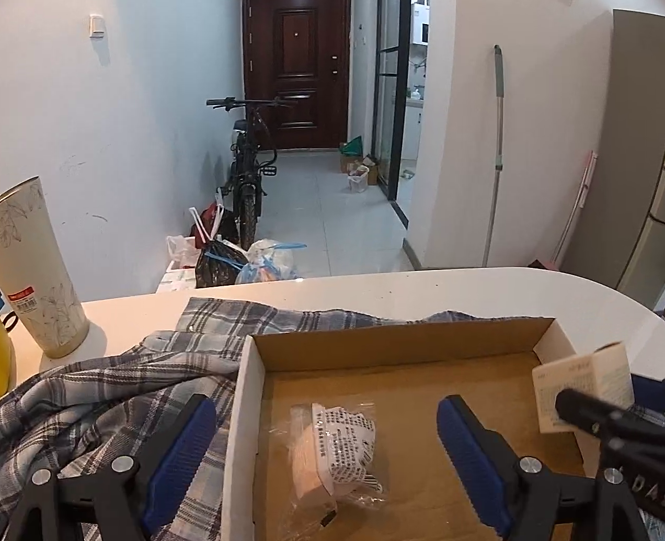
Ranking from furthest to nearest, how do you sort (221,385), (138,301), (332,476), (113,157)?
1. (113,157)
2. (138,301)
3. (221,385)
4. (332,476)

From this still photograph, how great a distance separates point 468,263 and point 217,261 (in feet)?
3.895

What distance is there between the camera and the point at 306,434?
5.50 inches

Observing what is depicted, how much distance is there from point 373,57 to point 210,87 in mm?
1440

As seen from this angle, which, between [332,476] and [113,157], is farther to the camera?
[113,157]

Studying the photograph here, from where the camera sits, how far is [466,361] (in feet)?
0.750

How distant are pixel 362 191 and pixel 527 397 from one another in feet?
8.348

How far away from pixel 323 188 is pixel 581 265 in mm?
2034

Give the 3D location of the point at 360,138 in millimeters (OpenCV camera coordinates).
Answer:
(275, -1304, 2985)

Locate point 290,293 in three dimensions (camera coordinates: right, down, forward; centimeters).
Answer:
(-4.1, 2.3, 31.9)

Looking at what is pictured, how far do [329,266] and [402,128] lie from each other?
4.069ft

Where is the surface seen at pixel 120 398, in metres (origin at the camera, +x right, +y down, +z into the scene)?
(-0.146, 0.083, 0.172)

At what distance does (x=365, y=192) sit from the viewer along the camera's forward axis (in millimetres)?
2607

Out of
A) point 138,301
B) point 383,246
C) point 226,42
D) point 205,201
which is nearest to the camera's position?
point 138,301

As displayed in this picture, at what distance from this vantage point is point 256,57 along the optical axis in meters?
3.057

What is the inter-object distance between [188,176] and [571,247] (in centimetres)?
228.4

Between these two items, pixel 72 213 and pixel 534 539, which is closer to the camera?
pixel 534 539

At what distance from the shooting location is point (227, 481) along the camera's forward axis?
0.122 m

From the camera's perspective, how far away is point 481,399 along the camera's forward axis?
20.1 cm

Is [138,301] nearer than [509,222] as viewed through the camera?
Yes

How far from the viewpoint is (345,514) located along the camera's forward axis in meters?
0.142

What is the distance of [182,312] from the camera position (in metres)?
0.289

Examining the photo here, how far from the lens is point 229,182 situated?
261.0cm
